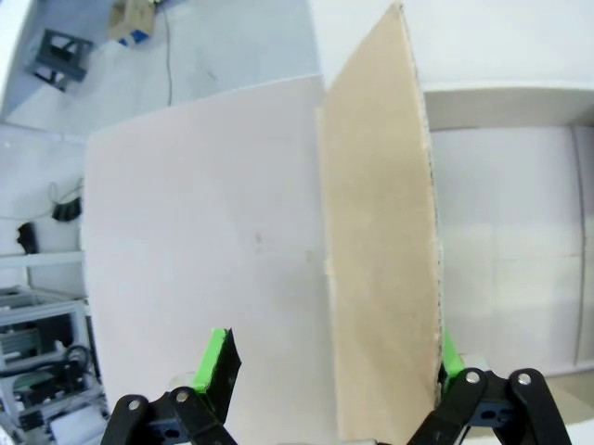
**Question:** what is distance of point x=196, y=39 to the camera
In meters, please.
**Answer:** roughly 1.379 m

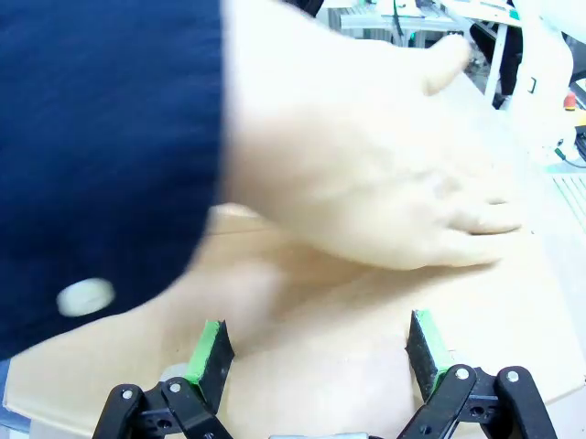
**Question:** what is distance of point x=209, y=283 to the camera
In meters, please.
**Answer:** roughly 0.177 m

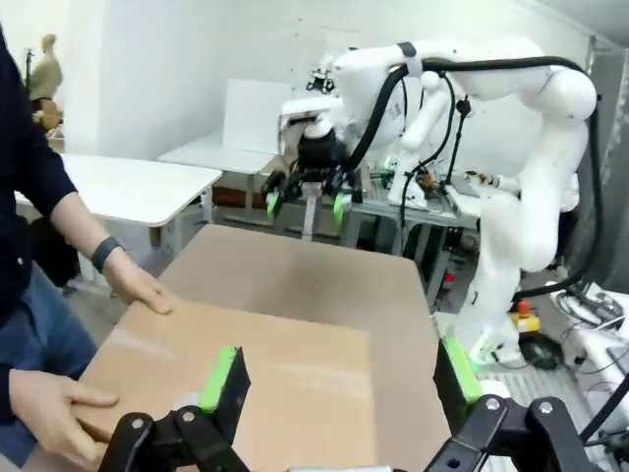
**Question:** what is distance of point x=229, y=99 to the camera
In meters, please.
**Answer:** roughly 2.031 m

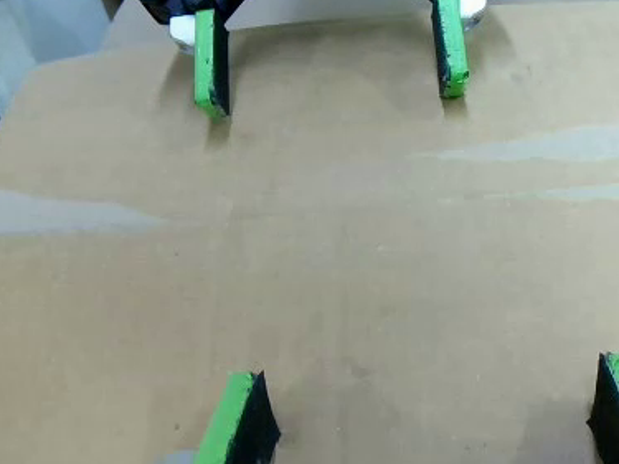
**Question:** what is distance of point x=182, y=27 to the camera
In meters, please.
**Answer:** roughly 0.222 m

